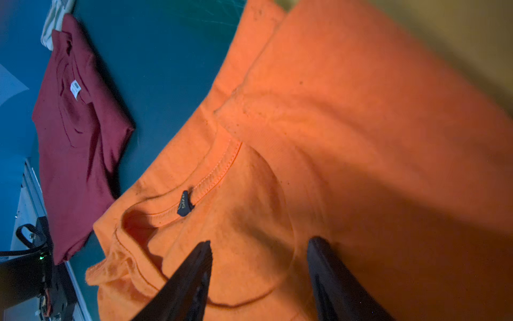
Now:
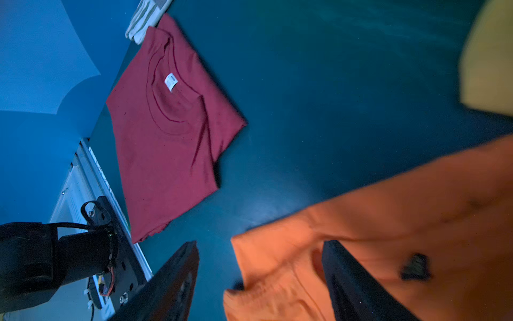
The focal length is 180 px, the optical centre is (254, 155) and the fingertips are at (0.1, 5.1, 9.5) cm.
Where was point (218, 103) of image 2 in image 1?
[104, 109]
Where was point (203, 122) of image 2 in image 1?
[93, 132]
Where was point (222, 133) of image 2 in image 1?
[108, 141]
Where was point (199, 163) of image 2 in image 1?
[92, 177]
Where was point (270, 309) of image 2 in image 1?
out of view
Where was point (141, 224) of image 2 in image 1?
[59, 244]
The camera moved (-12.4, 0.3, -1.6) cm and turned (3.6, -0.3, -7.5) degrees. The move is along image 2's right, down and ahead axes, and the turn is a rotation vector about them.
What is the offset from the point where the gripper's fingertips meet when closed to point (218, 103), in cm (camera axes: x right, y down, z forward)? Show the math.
Match in image 1: (104, 109)
Lens distortion: small
Without the rotation = (104, 109) rotated by (-3.6, 0.3, 7.5) degrees = (115, 102)
Disparity in x = 115 - 218 = -103 px
Pixels from centre = 115 - 254 = -139 px
Depth = (focal length * move right - pixels from centre * move ahead) / disparity = (180 * (-12.4) - (-139) * (-1.6)) / (-103) = (-2232 - 222.4) / (-103) = -2454.4 / (-103) = 23.8 cm
Right of the camera: about -4.8 cm
Down from the camera: about -6.4 cm
From the fingertips = (right, down, depth) - fingertips = (-4.8, -6.4, 23.8) - (0.1, 5.1, 9.5) = (-4.9, -11.5, 14.3) cm
Between the fingers? no
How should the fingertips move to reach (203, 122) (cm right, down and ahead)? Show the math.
Match in image 1: (93, 132)
Lens distortion: small
Without the rotation = (93, 132) rotated by (-3.6, 0.3, 7.5) degrees = (100, 123)
Disparity in x = 100 - 203 = -103 px
Pixels from centre = 100 - 254 = -154 px
Depth = (focal length * move right - pixels from centre * move ahead) / disparity = (180 * (-12.4) - (-154) * (-1.6)) / (-103) = (-2232 - 246.4) / (-103) = -2478.4 / (-103) = 24.1 cm
Right of the camera: about -6.9 cm
Down from the camera: about -4.2 cm
From the fingertips = (right, down, depth) - fingertips = (-6.9, -4.2, 24.1) - (0.1, 5.1, 9.5) = (-7.0, -9.3, 14.6) cm
Between the fingers? no
